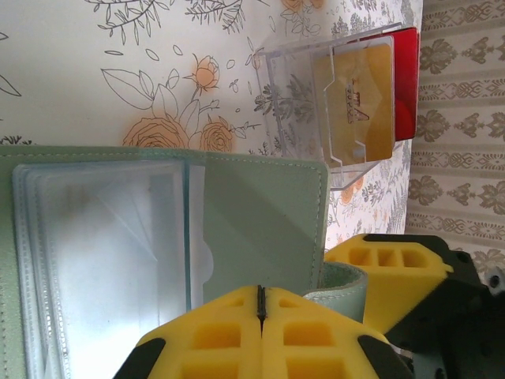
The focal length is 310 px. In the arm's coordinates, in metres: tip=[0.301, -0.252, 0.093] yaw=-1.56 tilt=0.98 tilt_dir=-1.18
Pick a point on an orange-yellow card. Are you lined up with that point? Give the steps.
Orange-yellow card: pixel (355, 95)
Where the gripper would land if lowered straight down: (126, 255)
Gap right in the picture ~ 0.159 m
Gap up in the picture ~ 0.084 m
Picture right, in the arm's axes = (cos(yaw), sin(yaw)) = (cos(-1.56), sin(-1.56)) = (0.011, -1.000)
Picture up, in the arm's axes = (-sin(yaw), cos(yaw)) = (1.000, 0.011)
Move = gap right * picture right + gap up * picture up = 0.159 * (0.011, -1.000) + 0.084 * (1.000, 0.011) = (0.086, -0.158) m
Target = tip + move = (0.301, -0.252) + (0.086, -0.158) = (0.387, -0.410) m
Length of the move = sqrt(0.086**2 + (-0.158)**2) = 0.180 m
Lined up (within 0.02 m)? 0.180 >= 0.02, so no
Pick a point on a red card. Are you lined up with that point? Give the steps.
Red card: pixel (407, 79)
Where the gripper would land if lowered straight down: (126, 255)
Gap right in the picture ~ 0.195 m
Gap up in the picture ~ 0.097 m
Picture right, in the arm's axes = (cos(yaw), sin(yaw)) = (cos(-1.56), sin(-1.56)) = (0.011, -1.000)
Picture up, in the arm's axes = (-sin(yaw), cos(yaw)) = (1.000, 0.011)
Move = gap right * picture right + gap up * picture up = 0.195 * (0.011, -1.000) + 0.097 * (1.000, 0.011) = (0.099, -0.194) m
Target = tip + move = (0.301, -0.252) + (0.099, -0.194) = (0.400, -0.446) m
Length of the move = sqrt(0.099**2 + (-0.194)**2) = 0.218 m
Lined up (within 0.02 m)? 0.218 >= 0.02, so no
